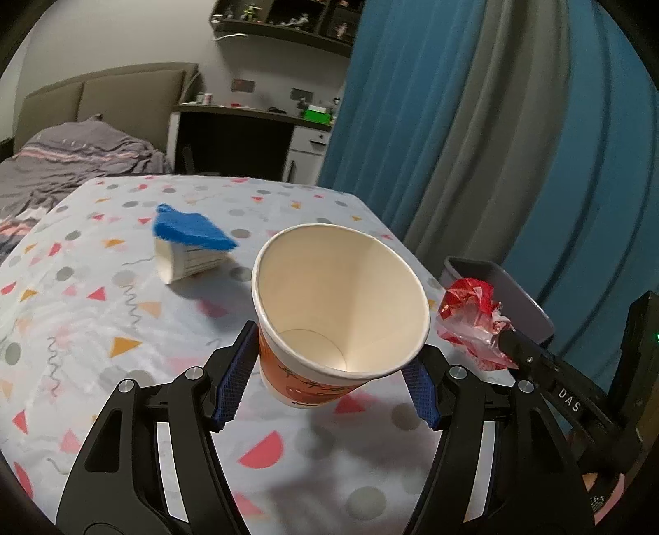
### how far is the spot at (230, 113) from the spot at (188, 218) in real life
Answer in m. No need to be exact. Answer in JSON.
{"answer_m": 1.24}

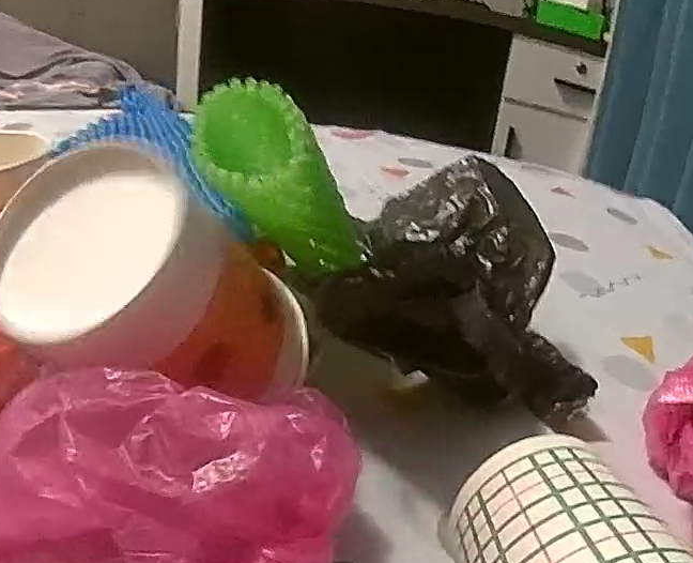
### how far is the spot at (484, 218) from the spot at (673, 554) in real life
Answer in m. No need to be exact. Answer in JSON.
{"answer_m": 0.17}

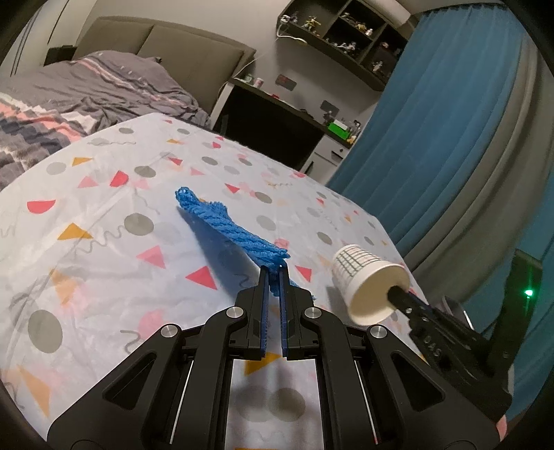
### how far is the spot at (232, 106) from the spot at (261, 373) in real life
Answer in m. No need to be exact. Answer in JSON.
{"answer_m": 1.64}

